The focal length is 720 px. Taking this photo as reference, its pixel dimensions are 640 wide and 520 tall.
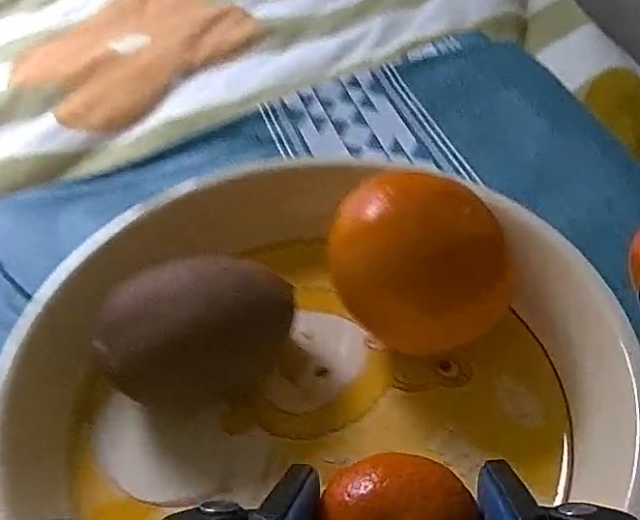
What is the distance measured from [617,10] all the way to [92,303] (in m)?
0.92

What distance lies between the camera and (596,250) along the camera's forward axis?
268mm

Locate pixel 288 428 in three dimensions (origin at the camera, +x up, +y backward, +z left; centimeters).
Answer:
(-5.4, -22.8, 1.1)

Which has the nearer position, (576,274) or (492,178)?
(576,274)

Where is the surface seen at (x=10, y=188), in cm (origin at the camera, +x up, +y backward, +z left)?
(7.2, -65.4, 30.2)

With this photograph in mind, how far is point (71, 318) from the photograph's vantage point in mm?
240

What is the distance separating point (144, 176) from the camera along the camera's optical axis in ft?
1.10

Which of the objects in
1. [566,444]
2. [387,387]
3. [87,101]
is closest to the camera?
[566,444]

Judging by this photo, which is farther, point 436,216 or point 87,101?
point 87,101

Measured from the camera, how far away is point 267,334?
0.23 m

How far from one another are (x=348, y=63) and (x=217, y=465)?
0.57 m

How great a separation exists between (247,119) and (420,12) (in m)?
0.48

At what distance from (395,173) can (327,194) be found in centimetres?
4.6

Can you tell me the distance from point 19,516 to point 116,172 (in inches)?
7.53

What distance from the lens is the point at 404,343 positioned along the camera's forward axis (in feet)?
0.74

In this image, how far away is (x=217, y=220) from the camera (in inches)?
10.67

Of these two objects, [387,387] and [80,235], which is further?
[80,235]

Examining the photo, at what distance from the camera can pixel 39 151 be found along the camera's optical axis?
682 millimetres

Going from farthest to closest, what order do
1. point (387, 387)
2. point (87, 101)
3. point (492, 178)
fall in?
1. point (87, 101)
2. point (492, 178)
3. point (387, 387)

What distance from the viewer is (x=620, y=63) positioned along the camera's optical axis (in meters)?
0.64

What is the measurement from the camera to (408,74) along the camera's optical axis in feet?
1.18

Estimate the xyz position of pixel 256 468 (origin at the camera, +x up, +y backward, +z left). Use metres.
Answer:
(-0.065, -0.219, 0.021)

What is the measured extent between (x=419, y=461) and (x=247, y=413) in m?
0.11
